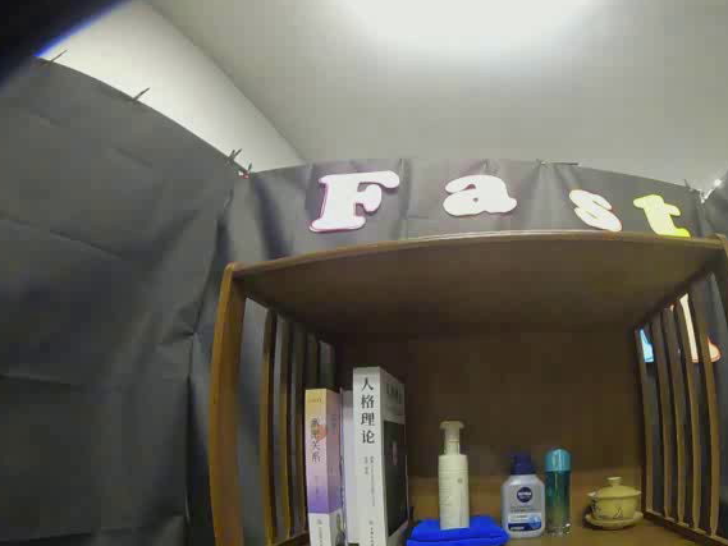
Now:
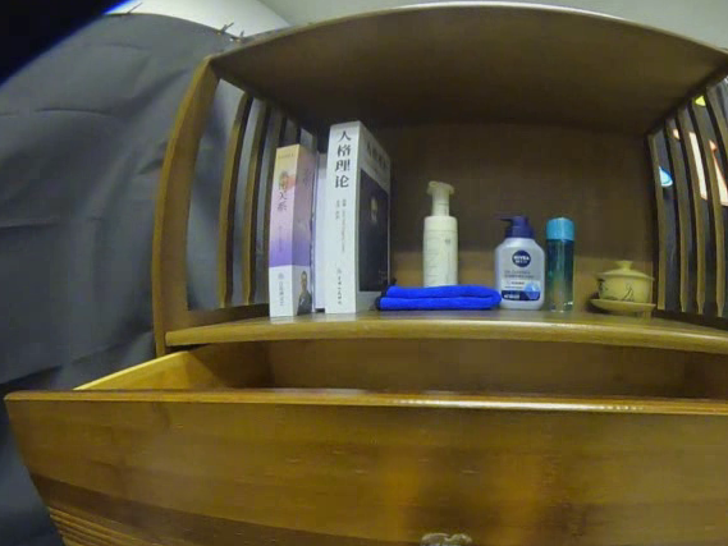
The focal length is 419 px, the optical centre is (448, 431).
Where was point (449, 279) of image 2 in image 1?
[463, 517]
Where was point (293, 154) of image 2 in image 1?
[321, 398]
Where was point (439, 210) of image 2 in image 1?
[451, 448]
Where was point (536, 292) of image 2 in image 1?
[538, 521]
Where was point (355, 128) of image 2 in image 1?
[375, 375]
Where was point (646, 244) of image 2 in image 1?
[635, 441]
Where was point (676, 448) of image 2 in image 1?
out of view
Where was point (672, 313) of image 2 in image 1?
[657, 518]
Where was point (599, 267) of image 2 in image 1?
[592, 483]
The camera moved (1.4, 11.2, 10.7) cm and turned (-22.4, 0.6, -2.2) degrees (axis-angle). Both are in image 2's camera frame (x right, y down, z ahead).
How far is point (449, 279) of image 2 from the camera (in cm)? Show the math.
In image 1: (463, 517)
Lens distortion: too large to triangulate
Estimated depth ≈ 47.4 cm
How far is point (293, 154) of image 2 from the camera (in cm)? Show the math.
In image 1: (321, 398)
Lens distortion: too large to triangulate
Estimated depth ≈ 33.7 cm
